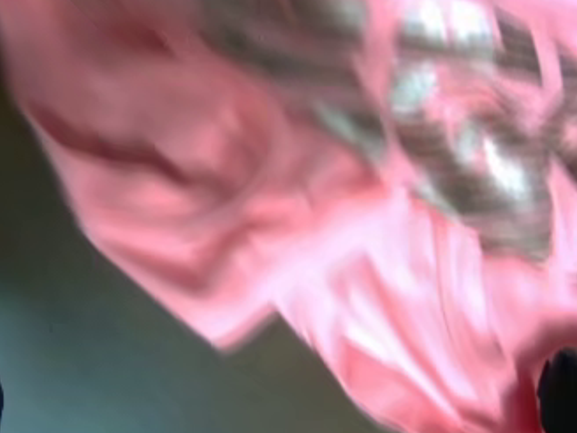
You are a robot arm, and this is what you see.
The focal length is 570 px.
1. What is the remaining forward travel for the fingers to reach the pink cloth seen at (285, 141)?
13cm ahead.
